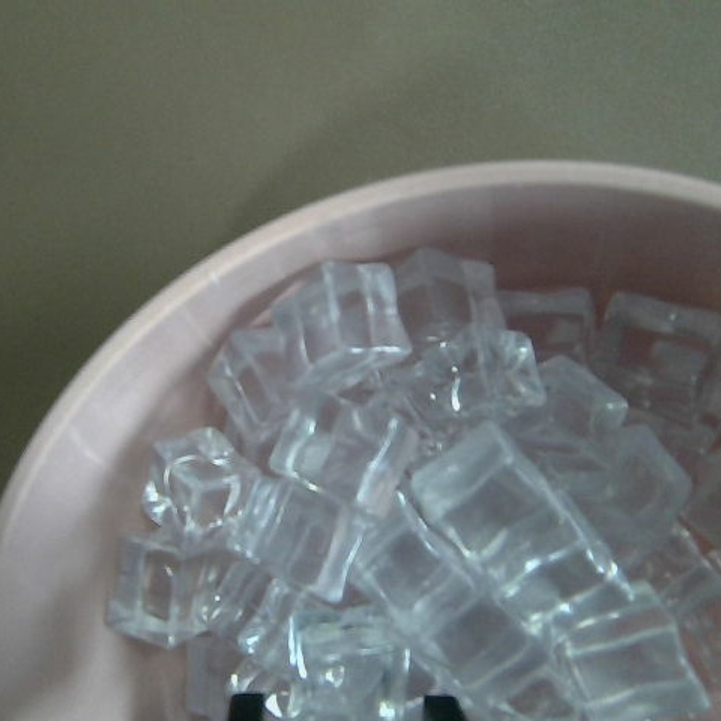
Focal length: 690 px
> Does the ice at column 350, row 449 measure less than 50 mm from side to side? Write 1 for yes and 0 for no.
1
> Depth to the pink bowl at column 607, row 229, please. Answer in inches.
approximately 5.1 in
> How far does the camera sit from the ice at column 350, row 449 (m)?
approximately 0.155 m
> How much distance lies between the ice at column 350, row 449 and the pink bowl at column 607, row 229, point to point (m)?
approximately 0.069 m
